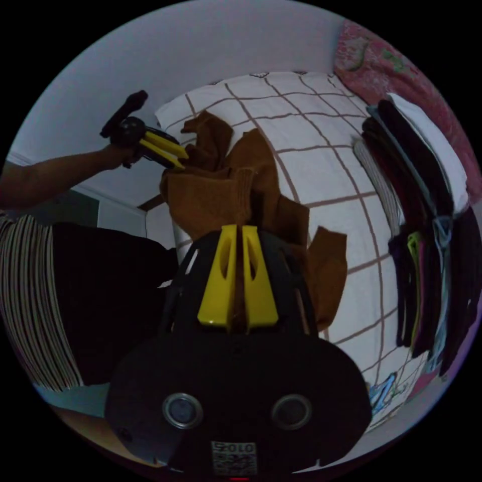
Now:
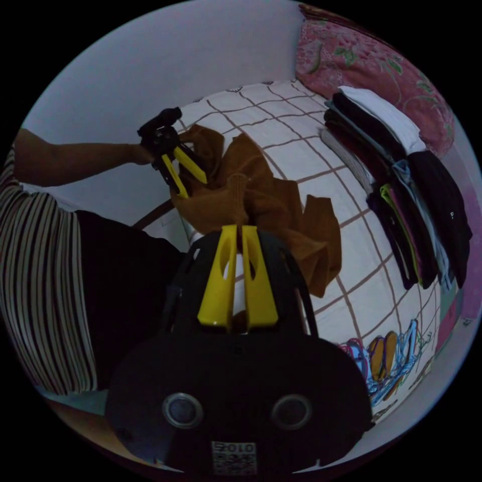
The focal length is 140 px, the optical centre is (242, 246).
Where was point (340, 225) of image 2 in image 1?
[349, 271]
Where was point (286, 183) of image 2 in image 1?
[296, 207]
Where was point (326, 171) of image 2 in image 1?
[350, 197]
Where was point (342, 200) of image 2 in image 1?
[361, 239]
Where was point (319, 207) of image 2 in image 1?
[330, 244]
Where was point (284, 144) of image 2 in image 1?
[306, 150]
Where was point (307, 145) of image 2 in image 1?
[335, 156]
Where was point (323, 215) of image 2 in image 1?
[331, 257]
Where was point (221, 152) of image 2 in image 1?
[226, 149]
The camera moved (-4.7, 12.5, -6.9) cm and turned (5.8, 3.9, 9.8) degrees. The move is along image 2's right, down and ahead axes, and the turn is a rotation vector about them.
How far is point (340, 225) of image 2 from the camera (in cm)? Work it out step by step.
Match in image 1: (349, 271)
Lens distortion: too large to triangulate
Depth ≈ 40.9 cm
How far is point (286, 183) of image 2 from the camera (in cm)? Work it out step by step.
Match in image 1: (296, 207)
Lens distortion: too large to triangulate
Depth ≈ 43.6 cm
